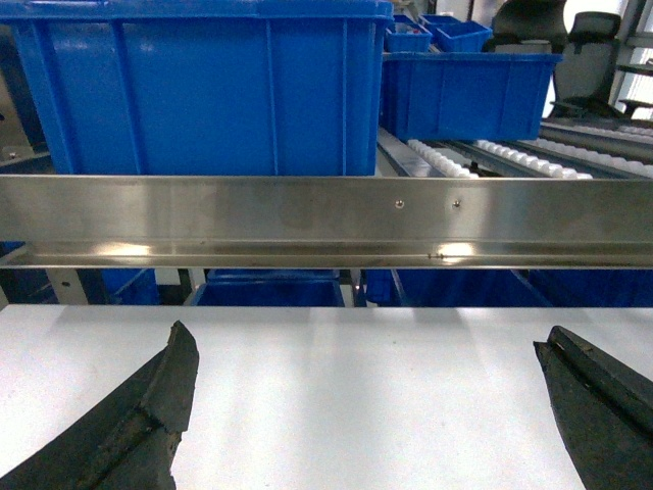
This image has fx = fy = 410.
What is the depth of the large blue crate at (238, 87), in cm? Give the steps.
Physical span ~ 32.7 cm
Edge pixels: (30, 87), (380, 87)
Apparent span = 380 - 30 = 350 px
Distance from the camera = focal length * physical span / apparent span = 410 * 32.7 / 350 = 38.3 cm
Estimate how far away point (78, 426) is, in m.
0.068
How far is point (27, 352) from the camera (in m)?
0.446
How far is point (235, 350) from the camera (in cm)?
45.6
